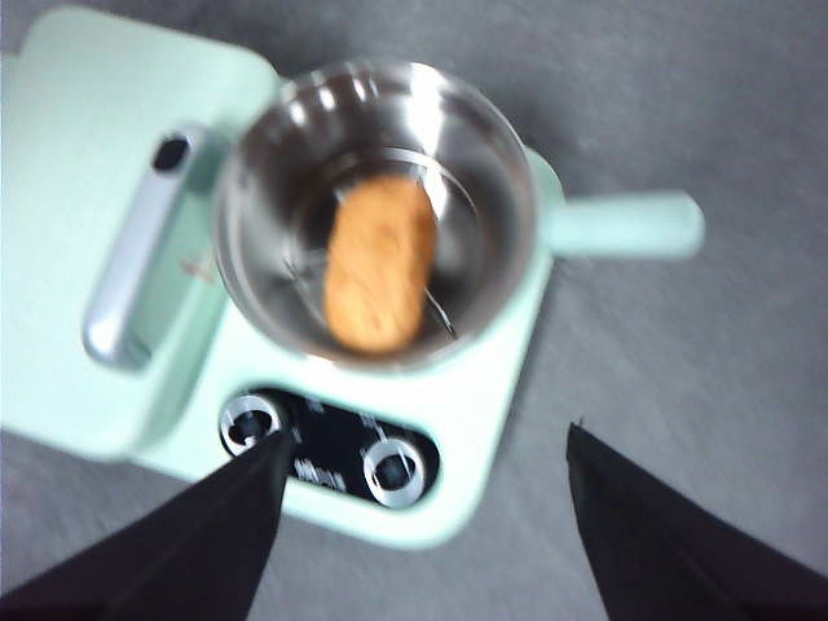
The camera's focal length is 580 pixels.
What's the actual width across the oblong orange-brown potato located at (x=381, y=245) in inches? A rough figure will do. Tell me briefly.
About 2 inches, judging by the image.
Compute the depth of the oblong orange-brown potato located at (x=381, y=245) in camera coordinates. [inches] A rough figure will do. Tell me briefly.
11 inches or so.
Next, the distance between the oblong orange-brown potato located at (x=381, y=245) and the small mint-green steamer located at (x=91, y=97). [inches] A rough figure will do. Answer in a sentence.
It comes to 8 inches.
How much does the oblong orange-brown potato located at (x=381, y=245) measure along its longest side in inches? A rough figure will do. Tell me briefly.
Approximately 3 inches.
